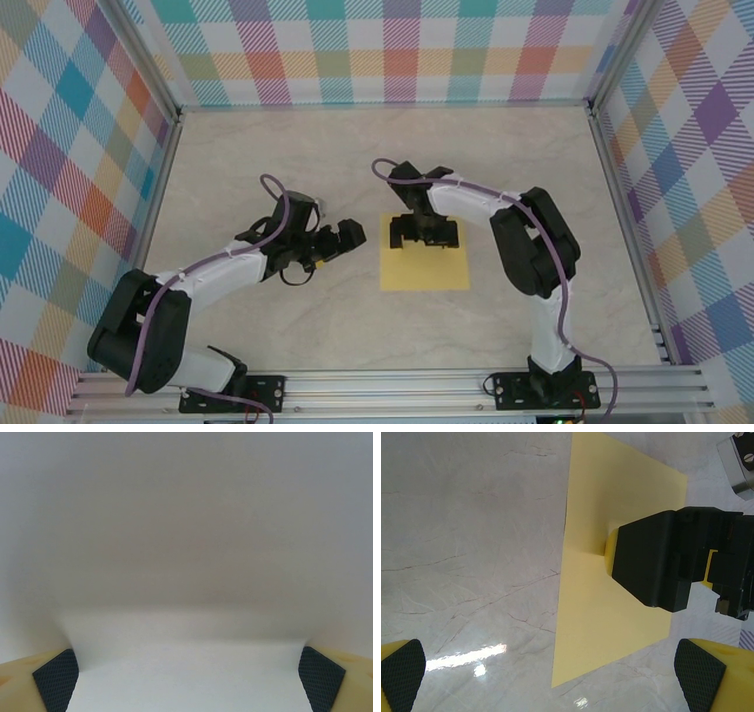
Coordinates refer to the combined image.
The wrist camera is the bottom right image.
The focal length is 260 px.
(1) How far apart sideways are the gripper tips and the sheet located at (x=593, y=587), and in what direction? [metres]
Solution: right by 0.038 metres
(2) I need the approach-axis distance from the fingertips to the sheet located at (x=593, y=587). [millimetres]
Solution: 111 millimetres
